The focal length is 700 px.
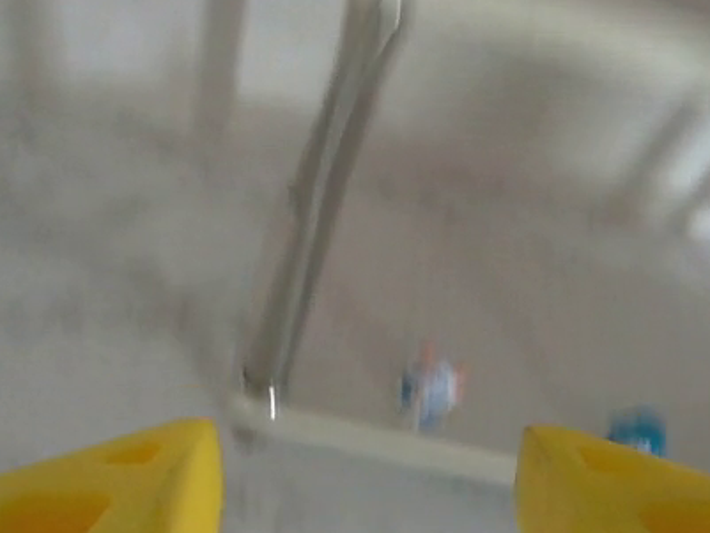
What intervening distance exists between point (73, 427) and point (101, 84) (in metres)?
0.312

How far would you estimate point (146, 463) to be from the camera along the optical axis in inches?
3.13

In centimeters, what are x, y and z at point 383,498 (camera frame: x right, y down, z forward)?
(1.9, 15.3, 46.1)

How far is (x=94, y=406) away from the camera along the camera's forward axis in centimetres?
45.0

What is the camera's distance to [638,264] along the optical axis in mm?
682

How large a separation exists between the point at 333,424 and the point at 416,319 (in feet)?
0.334

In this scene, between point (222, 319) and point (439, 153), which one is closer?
point (222, 319)

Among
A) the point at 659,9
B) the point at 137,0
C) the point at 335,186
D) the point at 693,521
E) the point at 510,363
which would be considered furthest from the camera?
the point at 137,0

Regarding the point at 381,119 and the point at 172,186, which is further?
the point at 381,119

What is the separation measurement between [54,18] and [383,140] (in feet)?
0.981

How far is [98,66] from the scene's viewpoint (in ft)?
1.932

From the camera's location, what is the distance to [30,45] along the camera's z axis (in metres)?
0.572

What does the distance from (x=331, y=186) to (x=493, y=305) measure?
0.252 m

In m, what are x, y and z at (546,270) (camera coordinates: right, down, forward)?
(0.151, 0.003, 0.545)

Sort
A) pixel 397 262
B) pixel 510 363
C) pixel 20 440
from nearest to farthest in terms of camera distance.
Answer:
pixel 20 440 < pixel 510 363 < pixel 397 262

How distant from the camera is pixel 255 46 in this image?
0.575 meters

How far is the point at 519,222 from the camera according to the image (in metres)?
0.676

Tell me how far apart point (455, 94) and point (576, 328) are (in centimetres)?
23.4

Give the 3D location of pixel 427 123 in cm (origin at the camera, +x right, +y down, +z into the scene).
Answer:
(6.7, -13.3, 63.6)

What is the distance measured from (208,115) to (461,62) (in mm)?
232

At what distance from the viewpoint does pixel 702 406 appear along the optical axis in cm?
49.7

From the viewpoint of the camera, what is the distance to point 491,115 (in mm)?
631

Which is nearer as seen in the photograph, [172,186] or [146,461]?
[146,461]
